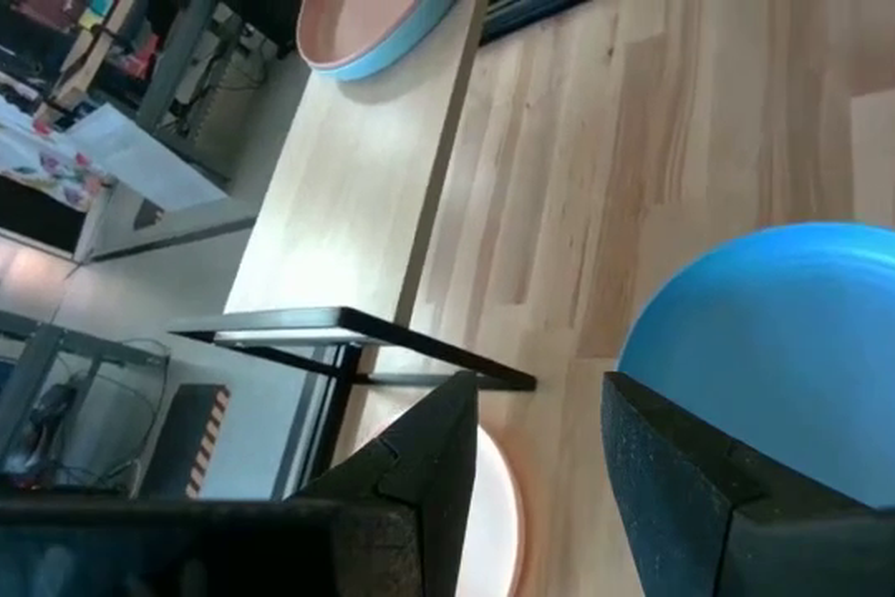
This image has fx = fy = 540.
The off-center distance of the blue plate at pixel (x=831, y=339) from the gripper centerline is 0.171 m to the right.
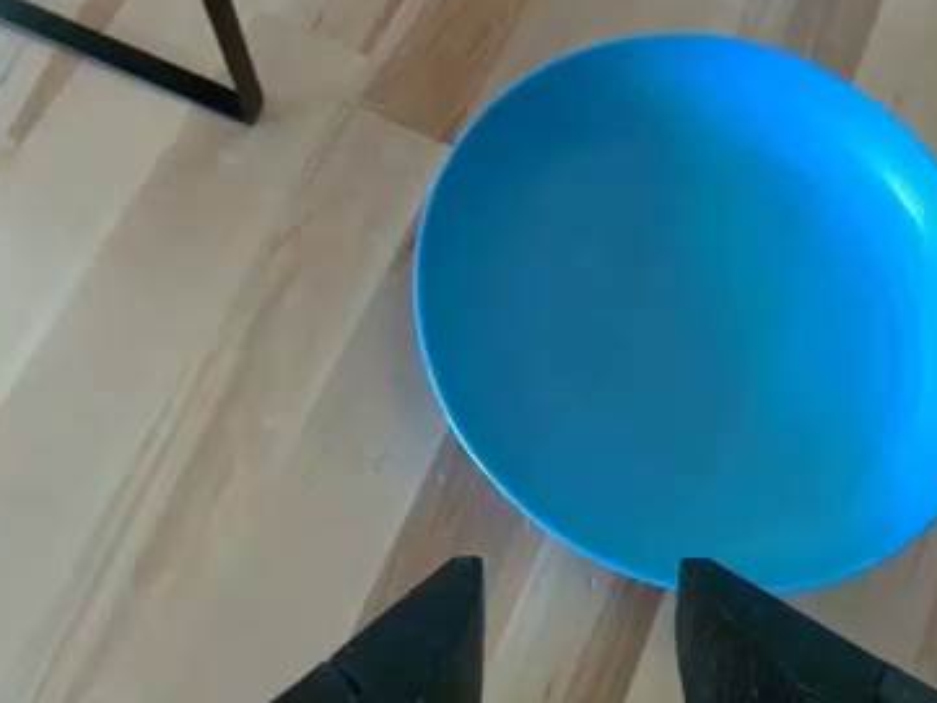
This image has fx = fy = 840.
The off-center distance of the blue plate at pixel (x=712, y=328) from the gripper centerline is 0.060 m to the right.
